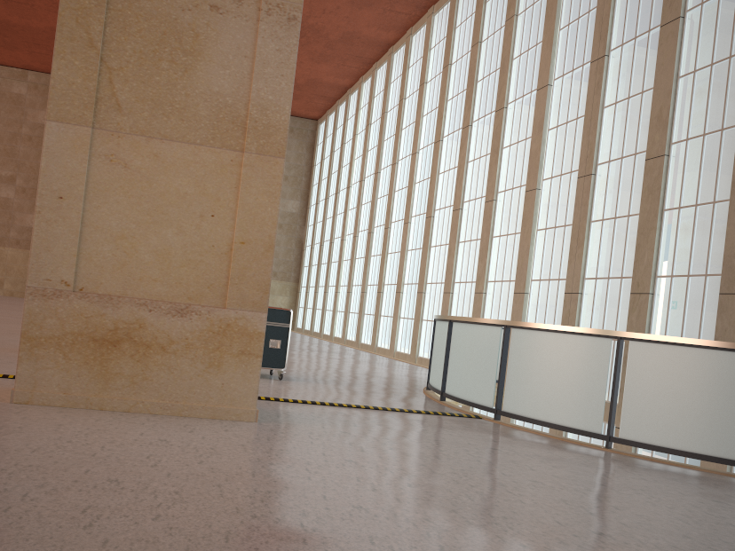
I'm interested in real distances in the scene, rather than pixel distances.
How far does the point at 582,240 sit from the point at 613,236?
1.40 meters

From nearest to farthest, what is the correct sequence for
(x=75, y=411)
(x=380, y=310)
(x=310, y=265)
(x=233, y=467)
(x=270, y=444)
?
1. (x=233, y=467)
2. (x=270, y=444)
3. (x=75, y=411)
4. (x=380, y=310)
5. (x=310, y=265)

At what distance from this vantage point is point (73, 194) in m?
9.73

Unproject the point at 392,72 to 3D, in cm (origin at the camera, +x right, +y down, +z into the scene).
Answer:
(144, -1172, 4598)

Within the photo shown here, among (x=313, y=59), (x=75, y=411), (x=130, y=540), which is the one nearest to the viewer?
(x=130, y=540)

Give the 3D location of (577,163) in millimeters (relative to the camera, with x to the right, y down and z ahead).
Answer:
(6426, -3417, 24504)

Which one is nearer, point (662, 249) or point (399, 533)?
point (399, 533)

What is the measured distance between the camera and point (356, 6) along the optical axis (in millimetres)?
40955

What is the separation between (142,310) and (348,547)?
18.5ft

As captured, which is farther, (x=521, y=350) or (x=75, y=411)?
(x=521, y=350)

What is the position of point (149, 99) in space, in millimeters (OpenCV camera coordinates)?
(-2785, -2243, 10038)

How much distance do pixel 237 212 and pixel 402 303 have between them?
29.0 meters

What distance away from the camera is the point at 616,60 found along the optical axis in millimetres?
23164

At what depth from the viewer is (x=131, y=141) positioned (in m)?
9.97

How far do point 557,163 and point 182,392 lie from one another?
60.8 feet

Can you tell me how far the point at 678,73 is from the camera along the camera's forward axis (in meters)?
20.2

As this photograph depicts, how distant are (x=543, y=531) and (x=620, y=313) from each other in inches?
628

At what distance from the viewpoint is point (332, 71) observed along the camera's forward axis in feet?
171

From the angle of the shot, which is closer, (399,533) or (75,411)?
(399,533)

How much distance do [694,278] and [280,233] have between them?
48.7m

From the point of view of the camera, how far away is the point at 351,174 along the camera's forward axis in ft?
171

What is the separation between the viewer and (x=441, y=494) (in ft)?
23.6

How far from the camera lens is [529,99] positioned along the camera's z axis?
92.8 feet
